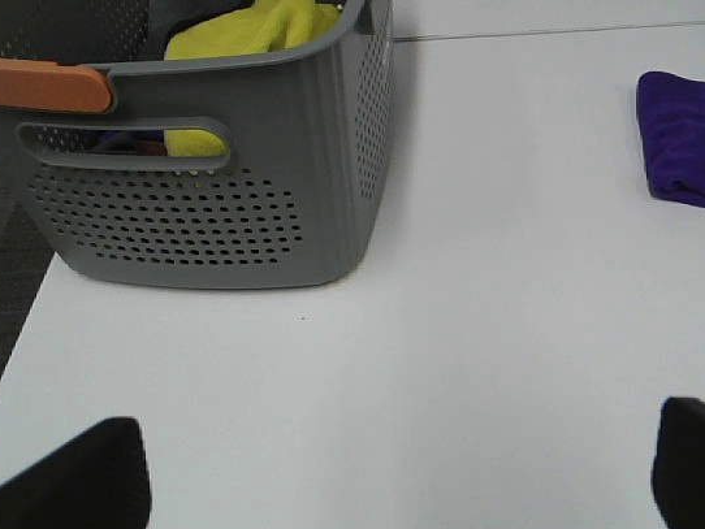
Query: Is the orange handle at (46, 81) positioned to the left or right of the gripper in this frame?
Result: left
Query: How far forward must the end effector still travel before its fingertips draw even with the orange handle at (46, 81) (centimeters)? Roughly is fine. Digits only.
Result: 24
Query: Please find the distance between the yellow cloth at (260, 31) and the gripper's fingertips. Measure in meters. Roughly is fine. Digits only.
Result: 0.43
